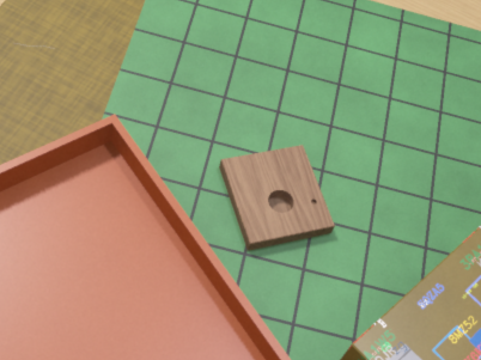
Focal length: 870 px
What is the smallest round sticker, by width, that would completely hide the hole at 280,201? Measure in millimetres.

about 18 millimetres

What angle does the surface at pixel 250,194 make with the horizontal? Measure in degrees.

about 0 deg

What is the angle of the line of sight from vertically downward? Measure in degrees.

about 33 deg

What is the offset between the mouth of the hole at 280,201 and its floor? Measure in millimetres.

about 9 millimetres

